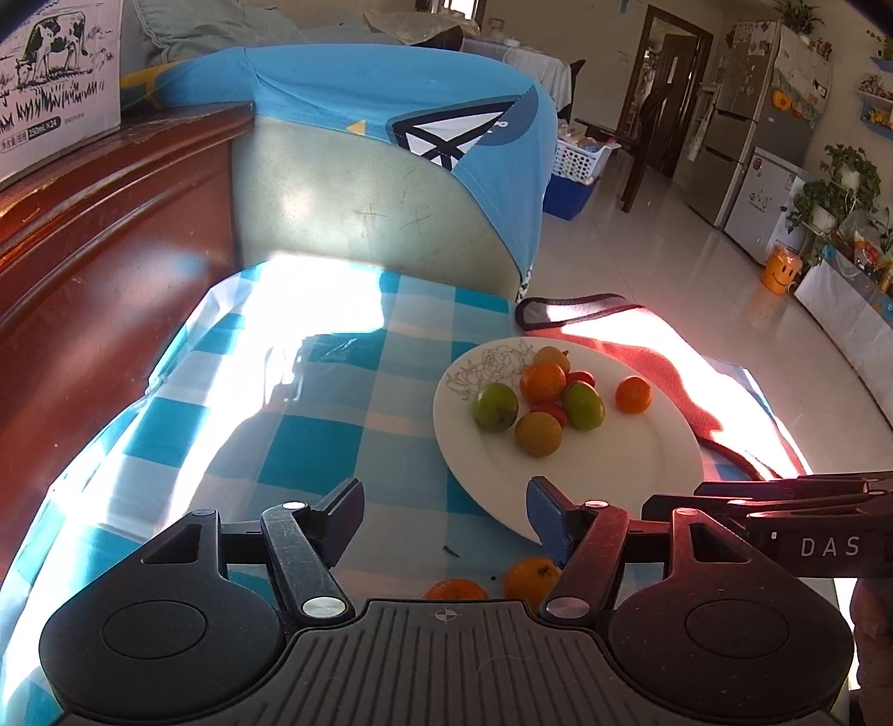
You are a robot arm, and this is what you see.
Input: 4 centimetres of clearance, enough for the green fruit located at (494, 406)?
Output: yes
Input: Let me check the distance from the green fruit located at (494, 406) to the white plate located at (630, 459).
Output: Approximately 10.7 centimetres.
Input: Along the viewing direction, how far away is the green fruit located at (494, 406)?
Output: About 26.5 centimetres from the camera.
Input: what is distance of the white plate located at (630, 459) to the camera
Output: Maybe 27.2 centimetres.
